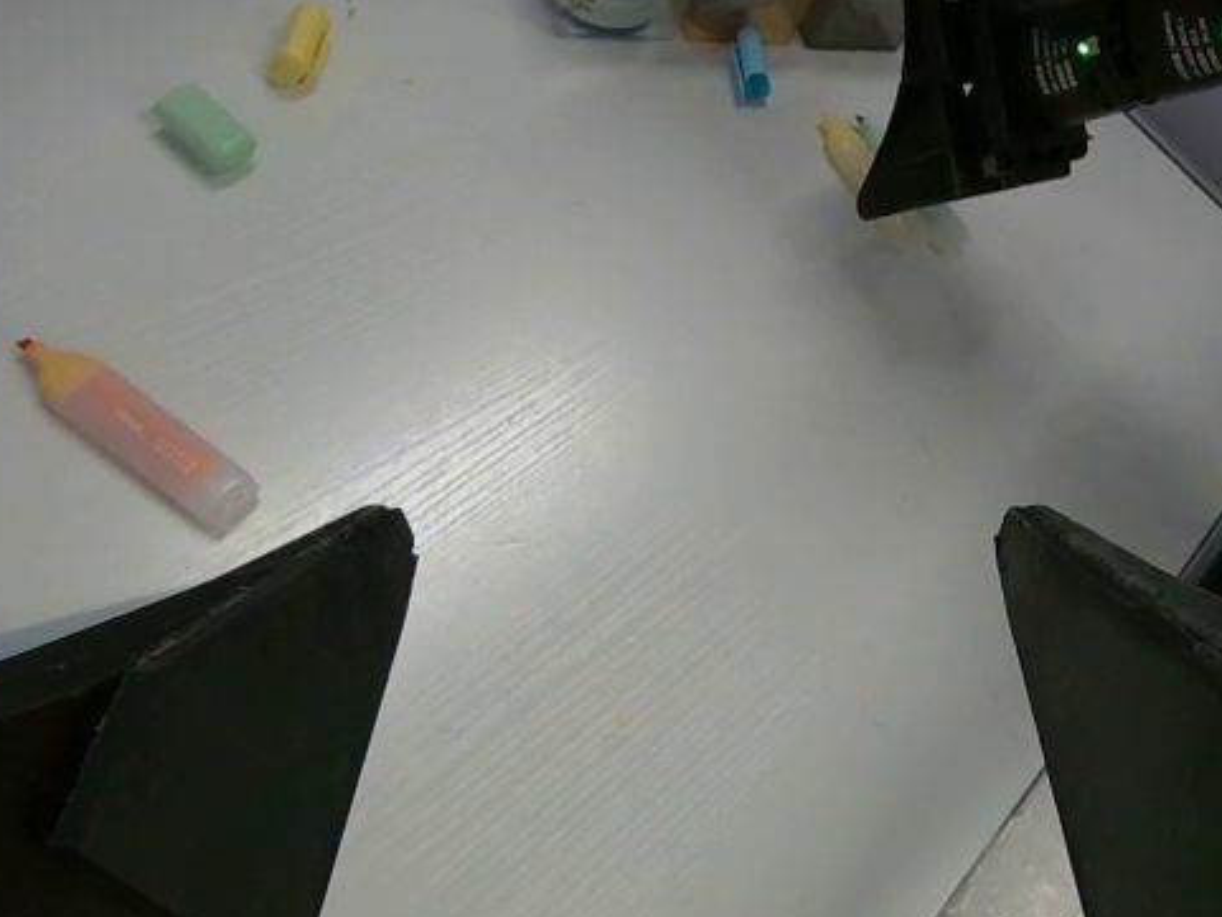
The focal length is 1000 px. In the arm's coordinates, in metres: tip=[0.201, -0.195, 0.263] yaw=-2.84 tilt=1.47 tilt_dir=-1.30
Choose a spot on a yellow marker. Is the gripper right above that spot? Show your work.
Yellow marker: pixel (308, 34)
Spot straight below the gripper: (484, 827)
Offset right in the image ≈ -0.133 m
Offset up in the image ≈ 0.338 m
Image right, in the arm's axes = (cos(yaw), sin(yaw)) = (cos(-2.84), sin(-2.84)) = (-0.955, -0.297)
Image up, in the arm's axes = (-sin(yaw), cos(yaw)) = (0.297, -0.955)
Move = offset right × image right + offset up × image up = -0.133 × (-0.955, -0.297) + 0.338 × (0.297, -0.955) = (0.227, -0.283) m
Goal = tip + move = (0.201, -0.195) + (0.227, -0.283) = (0.428, -0.478) m
Length of the move = √(0.227² + (-0.283)²) = 0.363 m
Lined up (within 0.02 m)? 0.363 ≥ 0.02, so no
